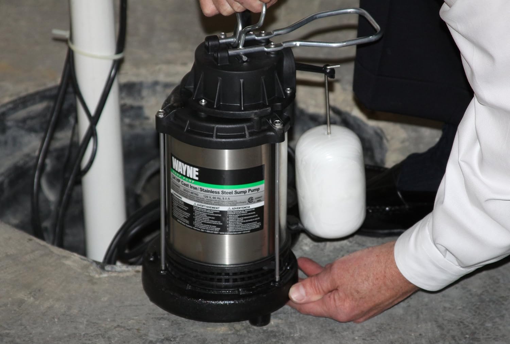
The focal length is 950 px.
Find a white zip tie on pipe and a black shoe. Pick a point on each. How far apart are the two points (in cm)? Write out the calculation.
White zip tie on pipe: pixel (79, 51), depth ≈ 111.0 cm
Black shoe: pixel (392, 206), depth ≈ 115.0 cm
Offset across the image ≈ 41.4 cm
Depth offset = 115.0 − 111.0 = 4.0 cm
Total distance = √(offset across the image² + depth offset²) = √(41.4² + 4.0²) = 41.6 cm
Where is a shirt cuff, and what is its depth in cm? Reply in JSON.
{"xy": [425, 259], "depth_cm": 92.5}
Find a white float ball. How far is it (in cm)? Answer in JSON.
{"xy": [330, 181], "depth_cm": 98.9}
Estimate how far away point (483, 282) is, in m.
1.047
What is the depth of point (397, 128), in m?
1.335
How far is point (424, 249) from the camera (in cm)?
92.2
